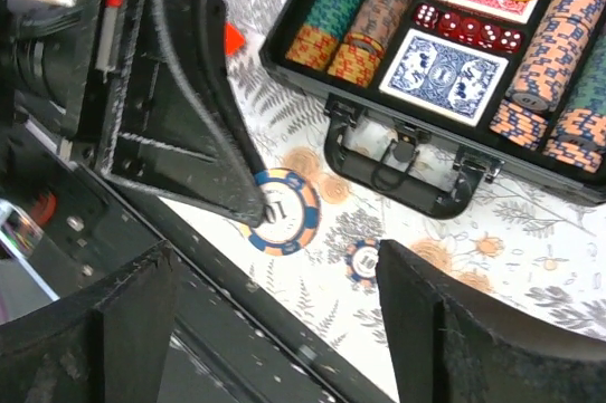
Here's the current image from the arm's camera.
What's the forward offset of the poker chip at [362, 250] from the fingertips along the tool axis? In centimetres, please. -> 15.8cm.
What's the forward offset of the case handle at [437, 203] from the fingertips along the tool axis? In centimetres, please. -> 17.1cm.
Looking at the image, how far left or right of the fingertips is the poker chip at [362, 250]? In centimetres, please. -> 7.6cm to the right.
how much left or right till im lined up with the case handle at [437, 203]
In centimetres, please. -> 13.3cm to the right.
